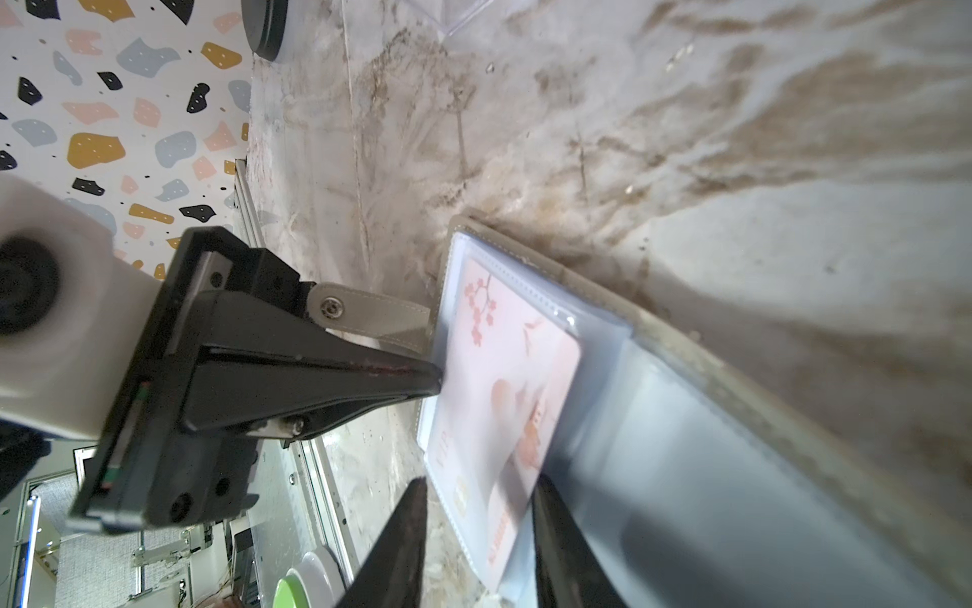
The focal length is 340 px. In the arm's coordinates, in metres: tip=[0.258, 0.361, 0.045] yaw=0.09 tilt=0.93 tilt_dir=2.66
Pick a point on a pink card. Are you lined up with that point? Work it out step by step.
Pink card: pixel (511, 355)
Where the gripper would land if it went straight down: (505, 484)
Error right in the picture ≈ 0.002 m
Error up in the picture ≈ 0.037 m
Picture right, in the arm's axes = (cos(yaw), sin(yaw)) = (cos(0.09), sin(0.09)) = (0.996, 0.090)
Picture up, in the arm's axes = (-sin(yaw), cos(yaw)) = (-0.090, 0.996)
Move = error right * picture right + error up * picture up = 0.002 * (0.996, 0.090) + 0.037 * (-0.090, 0.996) = (-0.001, 0.037) m
Target = tip + move = (0.258, 0.361) + (-0.001, 0.037) = (0.257, 0.398) m
Distance to move = sqrt((-0.001)^2 + 0.037^2) = 0.037 m
Lined up (within 0.02 m)? 0.037 >= 0.02, so no
